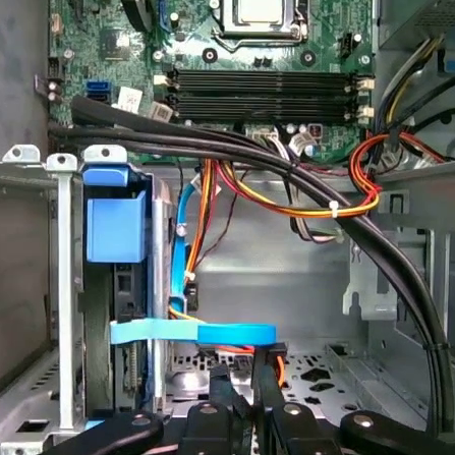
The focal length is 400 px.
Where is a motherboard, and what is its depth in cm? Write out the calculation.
Pixel: (261, 55)
Opposite edges: (49, 68), (372, 68)
Size in the image = 372 - 49 = 323 px
Actual size ≈ 24.2 cm
Distance from the camera = focal length × actual size / size in the image = 400 × 24.2 / 323 = 30.0 cm
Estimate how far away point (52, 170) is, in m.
0.164
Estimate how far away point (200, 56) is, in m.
0.302
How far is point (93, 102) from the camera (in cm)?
23.8
